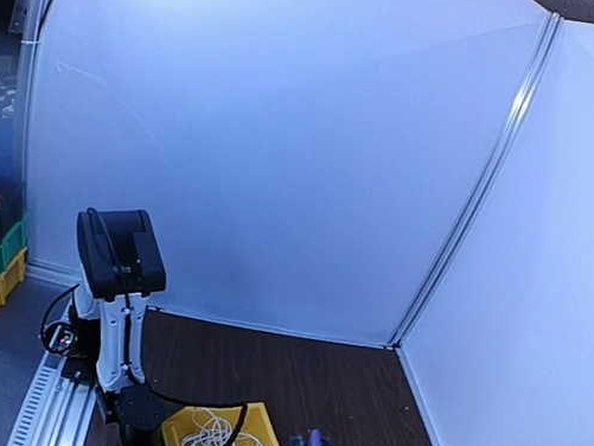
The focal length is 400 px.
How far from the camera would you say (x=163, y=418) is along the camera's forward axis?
17.77 inches

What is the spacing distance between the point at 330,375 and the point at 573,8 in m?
0.976

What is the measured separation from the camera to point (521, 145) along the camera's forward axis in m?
0.782

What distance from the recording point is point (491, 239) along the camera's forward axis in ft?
2.707

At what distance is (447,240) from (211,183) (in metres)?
0.576

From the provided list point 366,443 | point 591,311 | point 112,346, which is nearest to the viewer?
point 112,346

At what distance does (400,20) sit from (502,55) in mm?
246

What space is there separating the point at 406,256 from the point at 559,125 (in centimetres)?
47.7

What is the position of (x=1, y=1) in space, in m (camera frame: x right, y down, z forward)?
(-0.612, -0.468, 0.594)

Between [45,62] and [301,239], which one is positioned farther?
[301,239]

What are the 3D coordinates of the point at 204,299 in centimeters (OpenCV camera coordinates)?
(-22.3, 18.3, 94.3)

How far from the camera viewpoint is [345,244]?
91.9cm

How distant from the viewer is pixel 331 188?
847mm

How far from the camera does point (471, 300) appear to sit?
2.772ft

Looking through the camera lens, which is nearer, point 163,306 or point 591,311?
point 591,311

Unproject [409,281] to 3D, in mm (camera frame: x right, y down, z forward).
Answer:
(289, 149, 1000)

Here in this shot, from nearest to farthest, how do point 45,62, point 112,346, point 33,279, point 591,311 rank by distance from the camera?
point 112,346
point 591,311
point 45,62
point 33,279

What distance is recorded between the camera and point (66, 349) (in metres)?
0.681

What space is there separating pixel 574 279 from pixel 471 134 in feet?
1.280

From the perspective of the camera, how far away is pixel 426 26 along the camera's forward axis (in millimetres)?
699

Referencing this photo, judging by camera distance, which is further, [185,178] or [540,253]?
[185,178]

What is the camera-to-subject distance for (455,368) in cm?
82.8

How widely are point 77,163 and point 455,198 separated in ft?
2.762
